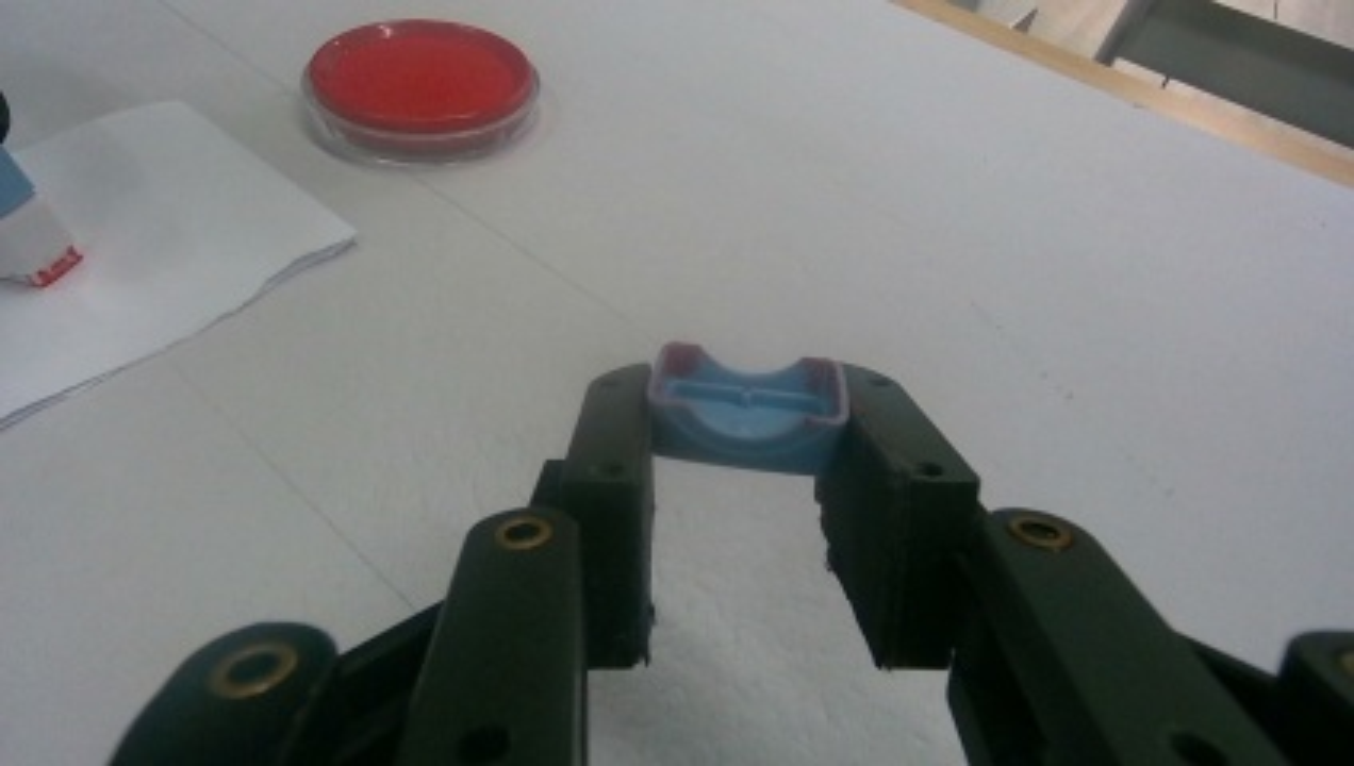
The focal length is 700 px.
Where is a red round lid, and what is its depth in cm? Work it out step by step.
Position in the image: (416, 75)
Edge pixels: (308, 76), (534, 76)
Span in the image = 534 - 308 = 226 px
Physical span ~ 7.5 cm
Depth = focal length * physical span / span in the image = 700 * 7.5 / 226 = 23.2 cm
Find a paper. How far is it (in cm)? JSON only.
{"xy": [196, 228], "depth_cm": 19.1}
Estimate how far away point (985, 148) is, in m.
0.290
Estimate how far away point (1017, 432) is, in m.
0.191
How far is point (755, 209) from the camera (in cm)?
24.1
